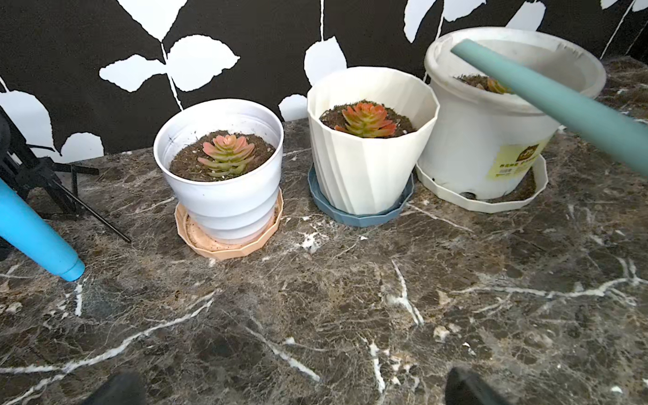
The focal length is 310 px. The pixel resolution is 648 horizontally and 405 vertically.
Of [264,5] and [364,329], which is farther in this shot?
[264,5]

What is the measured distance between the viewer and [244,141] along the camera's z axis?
33.6cm

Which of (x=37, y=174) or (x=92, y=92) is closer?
(x=37, y=174)

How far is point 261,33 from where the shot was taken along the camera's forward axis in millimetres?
459

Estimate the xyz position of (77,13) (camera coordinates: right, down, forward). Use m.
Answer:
(-0.313, -0.225, 0.367)

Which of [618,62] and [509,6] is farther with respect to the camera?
[618,62]

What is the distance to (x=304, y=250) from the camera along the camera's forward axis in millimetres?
365

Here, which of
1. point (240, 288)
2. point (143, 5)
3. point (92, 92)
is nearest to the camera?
point (240, 288)

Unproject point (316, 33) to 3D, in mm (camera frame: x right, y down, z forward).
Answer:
(-15, -245, 487)

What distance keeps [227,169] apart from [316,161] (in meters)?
0.103

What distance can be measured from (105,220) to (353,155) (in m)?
0.304

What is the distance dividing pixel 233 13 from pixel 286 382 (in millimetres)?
439

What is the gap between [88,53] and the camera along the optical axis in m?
0.397

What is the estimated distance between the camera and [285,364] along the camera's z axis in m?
0.282

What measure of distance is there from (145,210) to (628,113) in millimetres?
753

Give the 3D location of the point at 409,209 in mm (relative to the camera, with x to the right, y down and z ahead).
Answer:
(106, 8, 410)

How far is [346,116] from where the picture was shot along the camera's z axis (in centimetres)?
36.5

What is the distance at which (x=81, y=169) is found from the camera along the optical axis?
400 mm

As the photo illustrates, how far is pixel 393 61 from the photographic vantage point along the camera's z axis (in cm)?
56.5

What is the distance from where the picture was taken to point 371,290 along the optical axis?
334 mm

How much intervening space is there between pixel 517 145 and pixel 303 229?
24.7 cm

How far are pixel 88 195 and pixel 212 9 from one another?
0.302m

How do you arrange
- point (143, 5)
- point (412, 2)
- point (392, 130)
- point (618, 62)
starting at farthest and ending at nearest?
point (618, 62)
point (412, 2)
point (143, 5)
point (392, 130)
